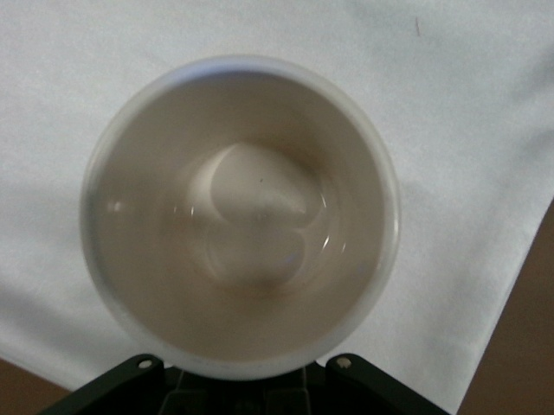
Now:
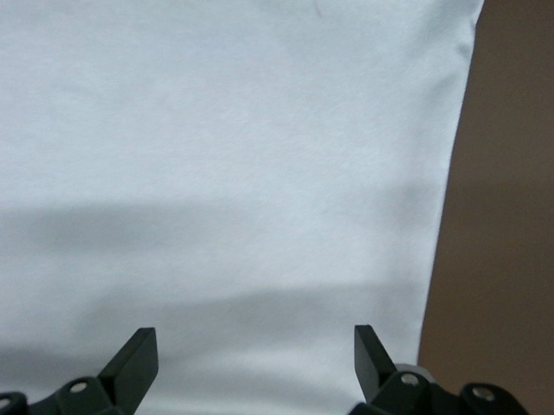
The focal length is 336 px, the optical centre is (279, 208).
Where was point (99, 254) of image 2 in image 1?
hidden
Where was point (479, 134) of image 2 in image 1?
out of view
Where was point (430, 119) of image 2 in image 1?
[524, 173]
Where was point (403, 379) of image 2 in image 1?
on the gripper
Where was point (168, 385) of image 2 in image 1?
hidden
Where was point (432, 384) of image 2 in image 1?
on the gripper
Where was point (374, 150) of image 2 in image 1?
[445, 191]
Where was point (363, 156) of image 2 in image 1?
[431, 196]
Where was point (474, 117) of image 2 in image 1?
out of view
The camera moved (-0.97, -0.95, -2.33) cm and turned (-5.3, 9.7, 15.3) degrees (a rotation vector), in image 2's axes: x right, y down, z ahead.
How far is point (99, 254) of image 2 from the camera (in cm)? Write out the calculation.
Same point in image 1: hidden, so can't triangulate
Depth by eye ≈ 21.5 cm
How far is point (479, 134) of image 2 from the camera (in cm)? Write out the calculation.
Same point in image 1: out of view, so can't triangulate
Depth by eye ≈ 24.4 cm
